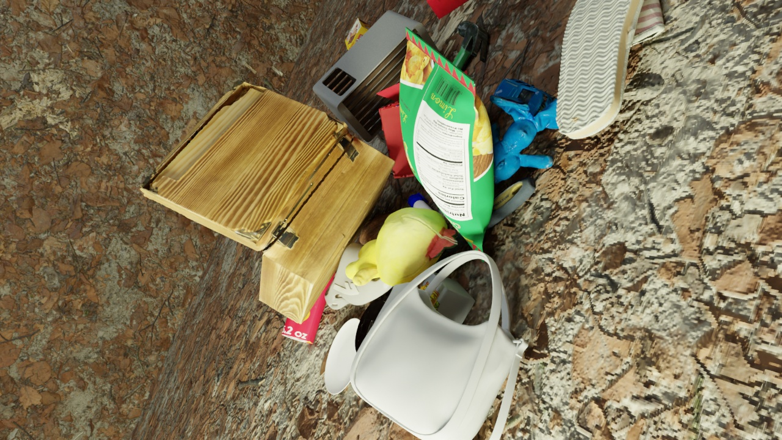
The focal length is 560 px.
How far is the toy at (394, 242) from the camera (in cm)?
82.4
